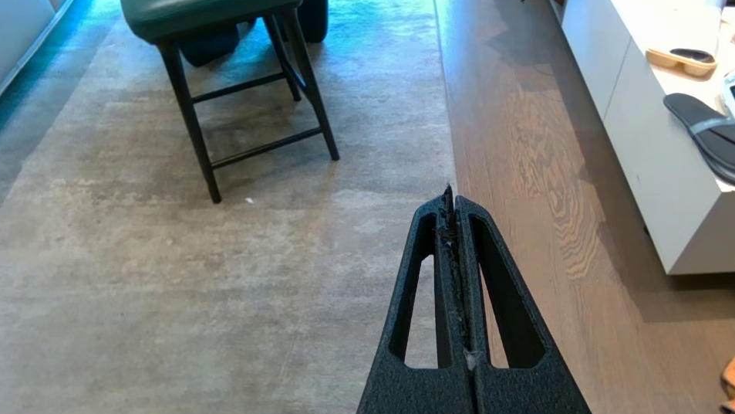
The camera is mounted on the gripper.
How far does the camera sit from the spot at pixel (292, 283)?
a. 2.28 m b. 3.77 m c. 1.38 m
c
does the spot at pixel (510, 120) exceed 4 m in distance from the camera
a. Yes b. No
b
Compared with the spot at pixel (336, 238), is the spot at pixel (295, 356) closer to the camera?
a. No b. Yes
b
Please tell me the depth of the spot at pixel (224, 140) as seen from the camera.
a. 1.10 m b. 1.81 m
b
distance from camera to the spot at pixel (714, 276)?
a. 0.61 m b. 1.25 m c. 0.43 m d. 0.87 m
b
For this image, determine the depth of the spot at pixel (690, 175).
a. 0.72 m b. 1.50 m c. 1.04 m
c
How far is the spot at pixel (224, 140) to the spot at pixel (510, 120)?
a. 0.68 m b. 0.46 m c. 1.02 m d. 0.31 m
c
